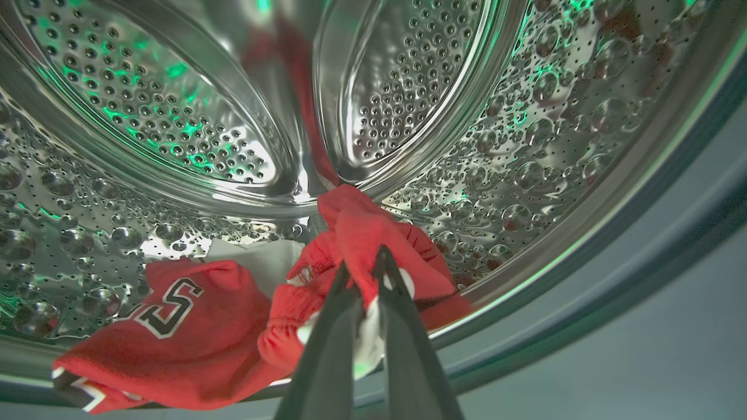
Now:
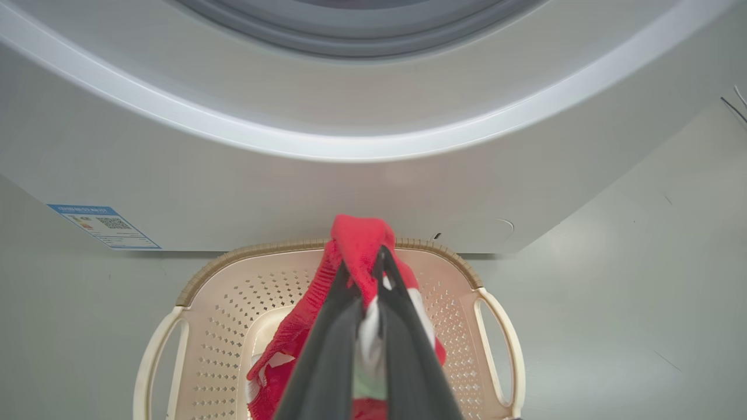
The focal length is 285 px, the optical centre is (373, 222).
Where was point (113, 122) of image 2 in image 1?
out of view
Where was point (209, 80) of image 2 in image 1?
out of view
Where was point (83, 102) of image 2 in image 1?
out of view
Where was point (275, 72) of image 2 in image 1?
out of view
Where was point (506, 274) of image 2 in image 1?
out of view
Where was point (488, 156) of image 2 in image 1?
out of view
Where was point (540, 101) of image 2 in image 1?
out of view
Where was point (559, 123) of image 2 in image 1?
out of view
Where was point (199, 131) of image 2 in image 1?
out of view
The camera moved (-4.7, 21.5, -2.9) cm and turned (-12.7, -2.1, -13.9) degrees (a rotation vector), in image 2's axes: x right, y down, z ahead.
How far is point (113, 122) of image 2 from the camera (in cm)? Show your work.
Match in image 1: out of view, so can't triangulate
Estimated depth ≈ 18.4 cm
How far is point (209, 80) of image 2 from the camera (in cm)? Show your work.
Match in image 1: out of view, so can't triangulate
Estimated depth ≈ 17.5 cm
